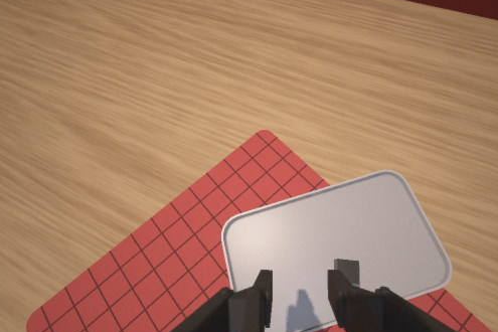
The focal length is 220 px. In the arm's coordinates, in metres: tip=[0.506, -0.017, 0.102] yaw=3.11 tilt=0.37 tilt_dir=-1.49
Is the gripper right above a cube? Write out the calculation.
Cube: at (348, 269)
Going straight down, the gripper lands at: (298, 277)
Error right in the image ≈ 0.052 m
Error up in the image ≈ 0.009 m
Image right, in the arm's axes = (cos(yaw), sin(yaw)) = (cos(3.11), sin(3.11)) = (-1.000, 0.032)
Image up, in the arm's axes = (-sin(yaw), cos(yaw)) = (-0.032, -1.000)
Move = error right × image right + error up × image up = 0.052 × (-1.000, 0.032) + 0.009 × (-0.032, -1.000) = (-0.052, -0.007) m
Target = tip + move = (0.506, -0.017) + (-0.052, -0.007) = (0.454, -0.024) m
Length of the move = √((-0.052)² + (-0.007)²) = 0.052 m
Lined up (within 0.02 m)? 0.052 ≥ 0.02, so no
